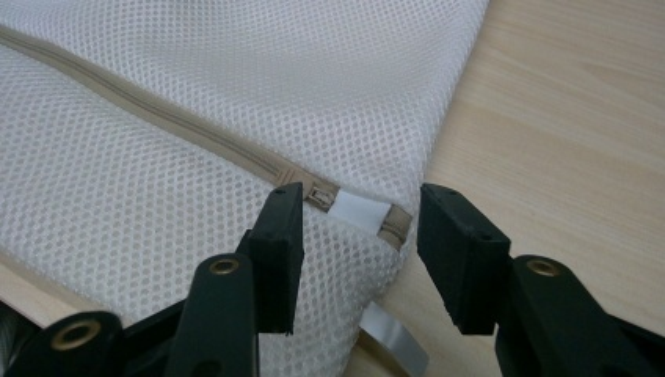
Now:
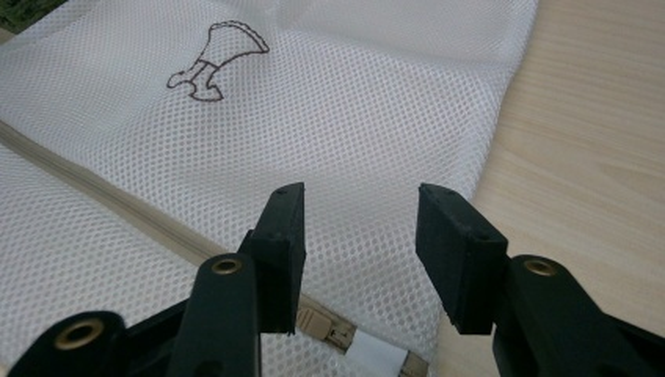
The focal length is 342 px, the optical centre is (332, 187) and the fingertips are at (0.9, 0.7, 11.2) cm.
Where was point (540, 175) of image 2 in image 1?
[523, 69]
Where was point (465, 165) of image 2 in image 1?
[451, 51]
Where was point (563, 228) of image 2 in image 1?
[545, 115]
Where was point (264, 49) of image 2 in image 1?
out of view
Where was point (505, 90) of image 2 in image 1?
out of view
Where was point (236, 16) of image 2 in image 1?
out of view
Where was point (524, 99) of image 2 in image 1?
[511, 5]
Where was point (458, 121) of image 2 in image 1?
[447, 8]
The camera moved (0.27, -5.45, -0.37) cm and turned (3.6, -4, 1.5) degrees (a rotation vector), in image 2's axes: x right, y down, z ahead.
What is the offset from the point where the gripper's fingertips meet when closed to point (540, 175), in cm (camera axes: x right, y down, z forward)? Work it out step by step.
Match in image 1: (523, 69)
Lens distortion: small
With the camera's turn undone = (523, 69) rotated by (-3.6, 4, -1.5) degrees = (548, 83)
Disparity in y = 83 − 175 = -92 px
Pixels from centre = 83 − 187 = -104 px
Depth = (focal length × move down − pixels from centre × move ahead) ÷ disparity = (342 × (-5.45) − (-104) × (-0.37)) ÷ (-92) = (-1863.9 − 38.48) ÷ (-92) = -1902.38 ÷ (-92) = 20.7 cm
Right of the camera = (x − centre x) × depth ÷ focal length = (540 − 332) × 20.7 ÷ 342 = 12.6 cm
Down from the camera = (y − centre y) × depth ÷ focal length = (175 − 187) × 20.7 ÷ 342 = -0.7 cm
Offset = (right, down, depth) − fingertips = (12.6, -0.7, 20.7) − (0.9, 0.7, 11.2) = (11.7, -1.4, 9.5) cm
If I closed now, would that point be between the fingertips? no
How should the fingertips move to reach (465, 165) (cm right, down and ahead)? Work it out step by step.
Match in image 1: (451, 51)
Lens distortion: small
With the camera's turn undone = (451, 51) rotated by (-3.6, 4, -1.5) degrees = (472, 69)
Disparity in y = 69 − 165 = -96 px
Pixels from centre = 69 − 187 = -118 px
Depth = (focal length × move down − pixels from centre × move ahead) ÷ disparity = (342 × (-5.45) − (-118) × (-0.37)) ÷ (-96) = (-1863.9 − 43.66) ÷ (-96) = -1907.56 ÷ (-96) = 19.9 cm
Right of the camera = (x − centre x) × depth ÷ focal length = (465 − 332) × 19.9 ÷ 342 = 7.7 cm
Down from the camera = (y − centre y) × depth ÷ focal length = (165 − 187) × 19.9 ÷ 342 = -1.3 cm
Offset = (right, down, depth) − fingertips = (7.7, -1.3, 19.9) − (0.9, 0.7, 11.2) = (6.8, -2.0, 8.7) cm
If I closed now, would that point be between the fingertips? no
